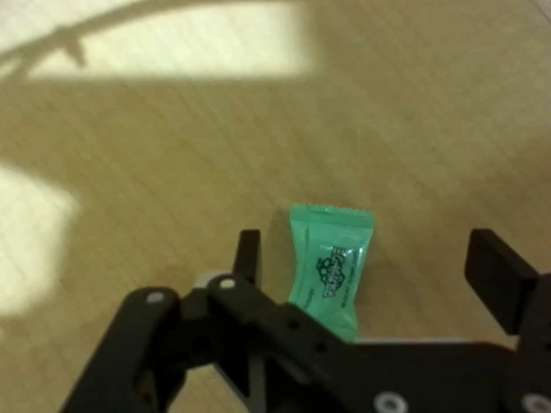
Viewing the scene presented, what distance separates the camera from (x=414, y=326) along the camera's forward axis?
0.601ft

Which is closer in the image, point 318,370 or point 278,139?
point 318,370

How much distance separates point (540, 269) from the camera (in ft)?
0.59

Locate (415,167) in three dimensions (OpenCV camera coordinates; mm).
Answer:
(62, -17, 186)

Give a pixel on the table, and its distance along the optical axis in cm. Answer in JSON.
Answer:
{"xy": [407, 143], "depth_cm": 18.6}

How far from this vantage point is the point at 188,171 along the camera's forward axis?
193 mm

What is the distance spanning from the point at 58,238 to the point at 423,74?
18.2cm

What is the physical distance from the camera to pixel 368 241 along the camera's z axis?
180 mm

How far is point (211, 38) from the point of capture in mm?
195

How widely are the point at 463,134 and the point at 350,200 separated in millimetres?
58

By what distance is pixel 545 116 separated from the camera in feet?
0.60

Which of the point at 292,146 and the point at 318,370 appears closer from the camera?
the point at 318,370

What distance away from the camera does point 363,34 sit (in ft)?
0.62

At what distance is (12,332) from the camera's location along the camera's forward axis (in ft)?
0.65

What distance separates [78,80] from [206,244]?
97 millimetres

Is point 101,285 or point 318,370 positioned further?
point 101,285

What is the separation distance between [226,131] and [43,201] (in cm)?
9.0

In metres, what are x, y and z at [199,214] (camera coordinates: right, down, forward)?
(-0.034, 0.004, 0.192)
